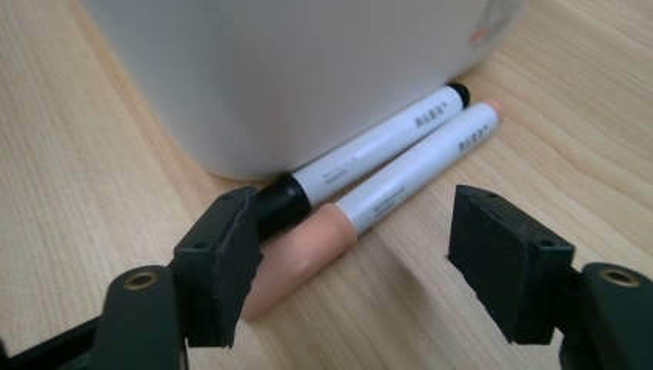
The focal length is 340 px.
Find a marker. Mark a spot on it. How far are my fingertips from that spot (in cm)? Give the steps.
Where the fingertips would meet: at (352, 204), depth ≈ 11.2 cm
Marker: at (302, 188), depth ≈ 11.7 cm
Forward = object depth - fingertip depth = 11.7 - 11.2 = 0.5 cm
Right of the fingertips ≈ -1.7 cm
Down from the fingertips ≈ -0.5 cm
Total distance = √(forward² + right² + down²) = √(0.5² + (-1.7)² + (-0.5)²) = 1.8 cm
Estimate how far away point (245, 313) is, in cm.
10.4
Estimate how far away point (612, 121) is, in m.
0.158
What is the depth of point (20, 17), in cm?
18.0
